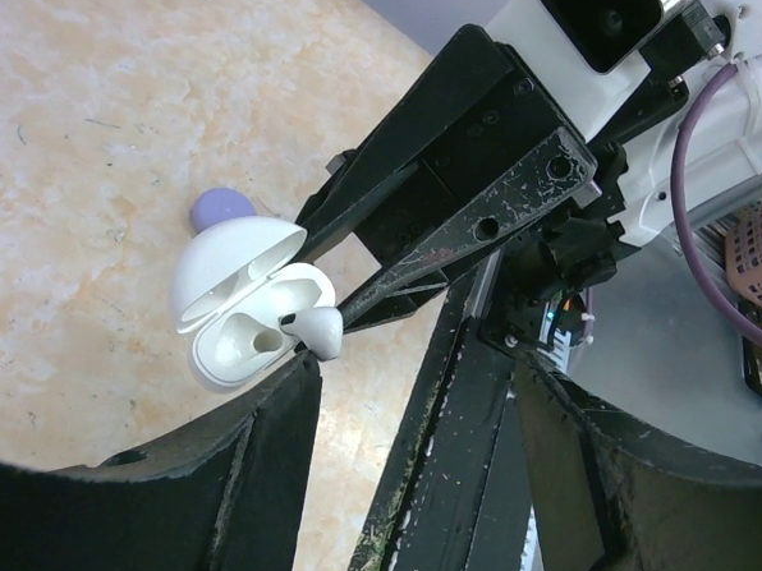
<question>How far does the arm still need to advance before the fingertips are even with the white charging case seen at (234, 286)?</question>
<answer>Looks like 1.1 centimeters.</answer>
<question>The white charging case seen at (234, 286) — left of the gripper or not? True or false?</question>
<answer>True.</answer>
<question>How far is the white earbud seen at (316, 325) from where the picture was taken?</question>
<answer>The white earbud seen at (316, 325) sits about 14.0 centimeters away.</answer>
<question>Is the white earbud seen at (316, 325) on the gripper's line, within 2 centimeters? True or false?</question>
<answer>False.</answer>
